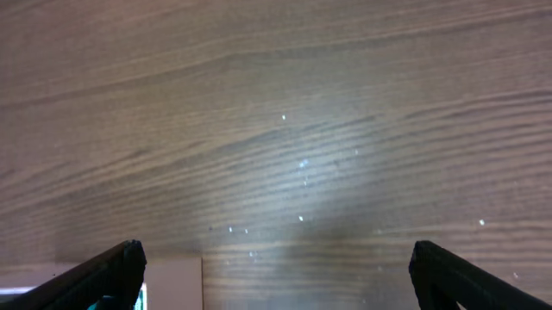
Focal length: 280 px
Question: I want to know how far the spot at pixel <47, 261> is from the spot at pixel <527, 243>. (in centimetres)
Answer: About 50.8 centimetres, straight-line.

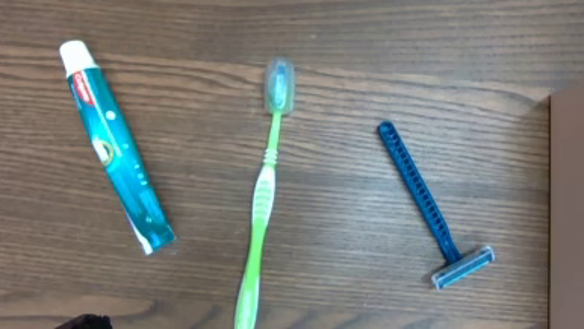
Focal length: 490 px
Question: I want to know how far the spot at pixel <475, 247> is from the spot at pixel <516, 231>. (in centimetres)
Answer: About 3.1 centimetres, straight-line.

